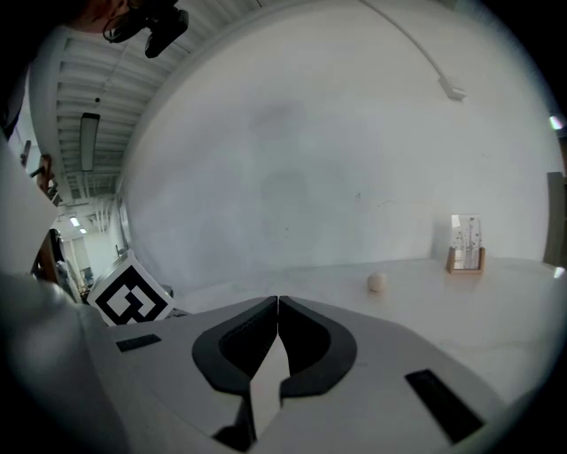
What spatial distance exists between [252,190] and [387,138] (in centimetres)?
45.9

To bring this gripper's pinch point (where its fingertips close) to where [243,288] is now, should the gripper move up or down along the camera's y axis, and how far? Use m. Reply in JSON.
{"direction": "down", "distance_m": 0.133}

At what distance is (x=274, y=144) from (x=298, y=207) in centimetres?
22.9

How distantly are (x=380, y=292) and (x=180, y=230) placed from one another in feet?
3.021

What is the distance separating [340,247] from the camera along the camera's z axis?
39.0 centimetres

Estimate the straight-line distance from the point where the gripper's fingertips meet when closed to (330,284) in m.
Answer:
0.265

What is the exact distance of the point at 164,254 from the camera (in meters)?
0.820

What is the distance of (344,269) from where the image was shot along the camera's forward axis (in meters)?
0.370

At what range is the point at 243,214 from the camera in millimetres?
491

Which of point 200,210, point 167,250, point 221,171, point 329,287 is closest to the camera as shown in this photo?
point 329,287

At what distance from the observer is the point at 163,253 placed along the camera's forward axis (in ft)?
2.691

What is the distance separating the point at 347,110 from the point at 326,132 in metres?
0.101

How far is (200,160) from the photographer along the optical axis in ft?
1.717

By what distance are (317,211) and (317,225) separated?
44 mm

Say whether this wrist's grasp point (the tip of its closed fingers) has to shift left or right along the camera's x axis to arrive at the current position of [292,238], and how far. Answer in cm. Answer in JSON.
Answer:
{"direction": "right", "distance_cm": 3.9}

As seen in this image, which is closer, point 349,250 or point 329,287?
point 329,287

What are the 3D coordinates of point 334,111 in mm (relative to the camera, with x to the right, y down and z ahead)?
(155, -356, 315)

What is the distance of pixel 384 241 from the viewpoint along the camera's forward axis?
33.6 cm

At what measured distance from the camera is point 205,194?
1.786ft

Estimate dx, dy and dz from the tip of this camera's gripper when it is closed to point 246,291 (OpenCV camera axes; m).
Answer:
(-0.101, 0.132, 0.263)

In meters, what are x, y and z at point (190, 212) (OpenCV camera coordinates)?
(-0.474, -0.084, 0.603)

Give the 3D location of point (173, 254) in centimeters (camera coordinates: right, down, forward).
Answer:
(-74.7, 17.7, 75.6)

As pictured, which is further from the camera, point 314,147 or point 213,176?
point 213,176

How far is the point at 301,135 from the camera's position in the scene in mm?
366

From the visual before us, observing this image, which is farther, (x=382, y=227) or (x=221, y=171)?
(x=221, y=171)

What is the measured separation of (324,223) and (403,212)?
23.5 centimetres

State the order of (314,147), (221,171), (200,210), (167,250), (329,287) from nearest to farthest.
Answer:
1. (329,287)
2. (314,147)
3. (221,171)
4. (200,210)
5. (167,250)
